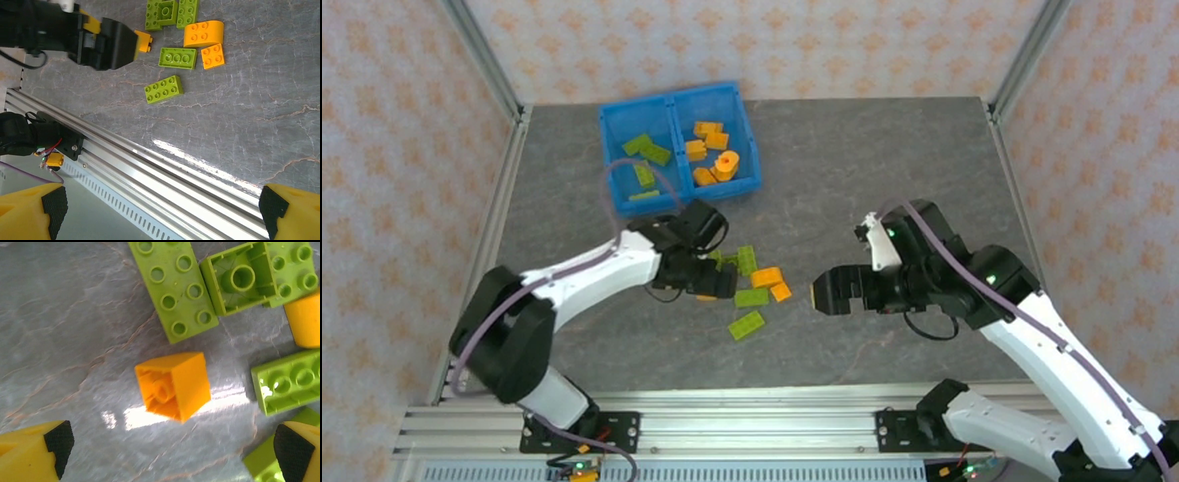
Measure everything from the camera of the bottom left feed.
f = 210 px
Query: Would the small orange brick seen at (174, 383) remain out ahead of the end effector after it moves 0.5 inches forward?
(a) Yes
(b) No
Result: a
